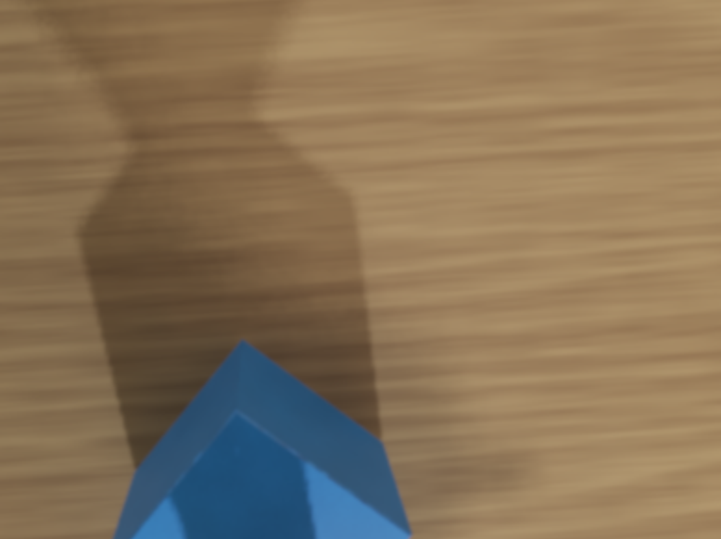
Prompt: How far is the cube @ column 258, row 512 from me, looking through this camera? Measure in cm. Just the number.
Response: 13

Prompt: How far is the spot at column 379, row 15 from me, looking through this camera? Measure in cm. Just the number.
Response: 15

Prompt: How far is the spot at column 76, row 352 from me, looking through this camera? Measure in cm. Just the number.
Response: 16

Prompt: How far is the spot at column 558, row 280 from me, looking through this camera? Measure in cm. Just the number.
Response: 17

Prompt: How far is the spot at column 373, row 499 from me, looking through this camera? Measure in cm. Just the number.
Response: 14

